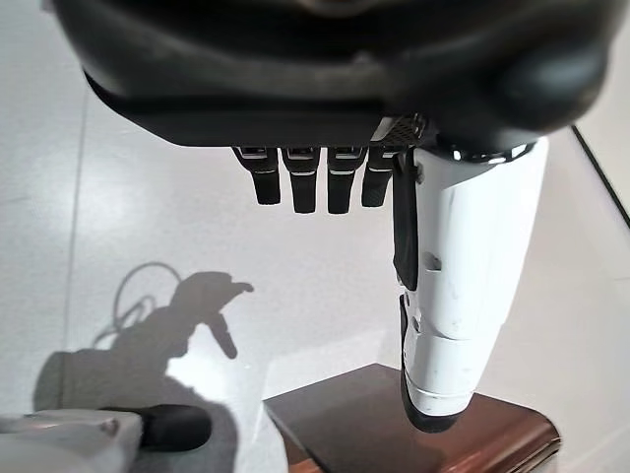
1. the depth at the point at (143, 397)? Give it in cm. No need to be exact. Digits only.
51
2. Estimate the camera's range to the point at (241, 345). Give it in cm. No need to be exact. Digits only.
59
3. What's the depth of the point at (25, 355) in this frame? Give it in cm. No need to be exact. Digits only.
47
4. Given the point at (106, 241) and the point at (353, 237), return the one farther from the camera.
point at (353, 237)
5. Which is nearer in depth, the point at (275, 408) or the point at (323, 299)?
point at (275, 408)
